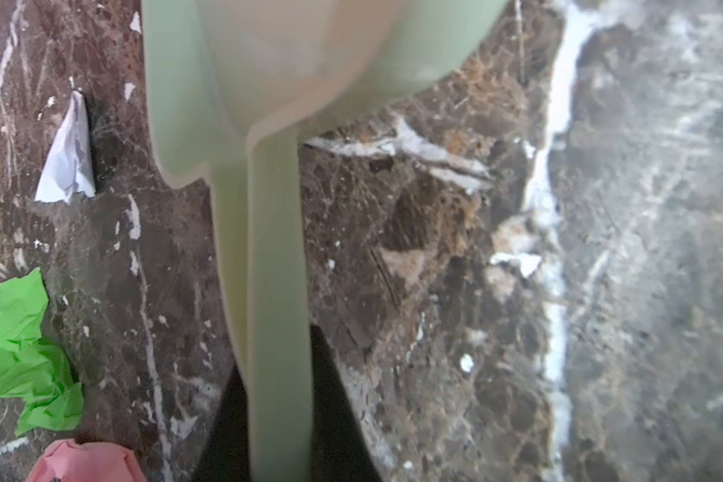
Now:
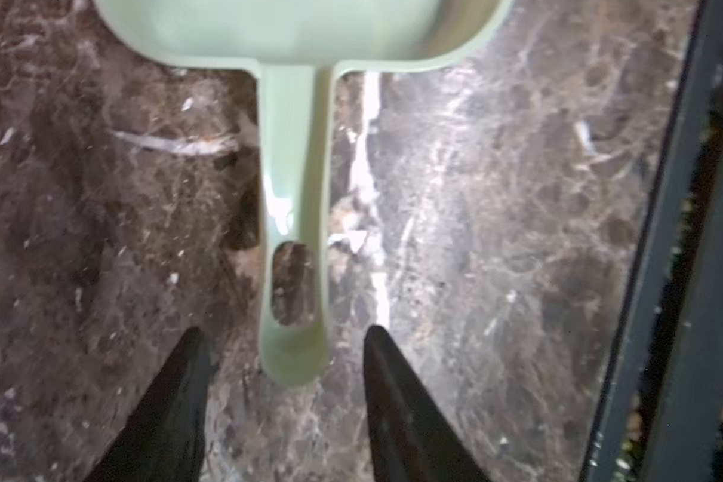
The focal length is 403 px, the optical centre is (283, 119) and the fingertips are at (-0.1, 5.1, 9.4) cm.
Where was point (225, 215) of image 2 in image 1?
[380, 216]
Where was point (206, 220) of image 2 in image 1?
[361, 218]
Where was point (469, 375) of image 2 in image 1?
[675, 445]
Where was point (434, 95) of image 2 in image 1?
[655, 108]
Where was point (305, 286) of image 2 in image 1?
[463, 299]
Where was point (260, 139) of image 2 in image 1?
[417, 145]
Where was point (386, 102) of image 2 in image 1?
[580, 113]
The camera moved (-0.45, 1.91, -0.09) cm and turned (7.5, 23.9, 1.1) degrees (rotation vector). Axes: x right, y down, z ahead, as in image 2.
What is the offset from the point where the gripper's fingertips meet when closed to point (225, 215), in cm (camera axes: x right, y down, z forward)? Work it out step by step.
Match in image 1: (380, 216)
Lens distortion: small
With the camera's turn undone = (380, 216) rotated by (-7.5, -23.9, -1.1) degrees = (212, 273)
Parallax in y = 273 - 215 = 58 px
Pixels from centre = 273 - 119 = 154 px
Depth = (focal length * move down - pixels from centre * move ahead) / parallax = (403 * 1.91 - 154 * (-0.09)) / 58 = (769.73 - (-13.86)) / 58 = 783.59 / 58 = 13.5 cm
Right of the camera ~ -1.9 cm
Down from the camera ~ 3.0 cm
Offset = (right, down, depth) - fingertips = (-1.9, 3.0, 13.5) - (-0.1, 5.1, 9.4) = (-1.8, -2.1, 4.1) cm
Would closing now pinch that exact spot? no
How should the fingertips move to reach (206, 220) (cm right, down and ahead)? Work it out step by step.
Match in image 1: (361, 218)
Lens distortion: small
With the camera's turn undone = (361, 218) rotated by (-7.5, -23.9, -1.1) degrees = (192, 278)
Parallax in y = 278 - 220 = 58 px
Pixels from centre = 278 - 119 = 159 px
Depth = (focal length * move down - pixels from centre * move ahead) / parallax = (403 * 1.91 - 159 * (-0.09)) / 58 = (769.73 - (-14.31)) / 58 = 784.04 / 58 = 13.5 cm
Right of the camera ~ -2.6 cm
Down from the camera ~ 3.2 cm
Offset = (right, down, depth) - fingertips = (-2.6, 3.2, 13.5) - (-0.1, 5.1, 9.4) = (-2.5, -1.9, 4.1) cm
Would closing now pinch that exact spot? no
